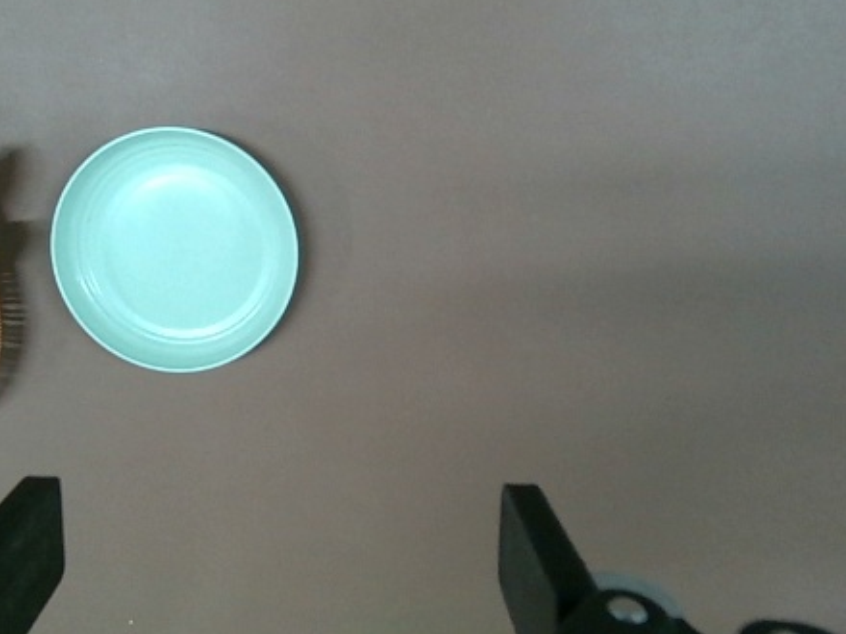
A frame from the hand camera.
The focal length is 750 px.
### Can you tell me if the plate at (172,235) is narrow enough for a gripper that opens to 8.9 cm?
No

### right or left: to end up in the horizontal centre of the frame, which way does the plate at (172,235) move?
Right

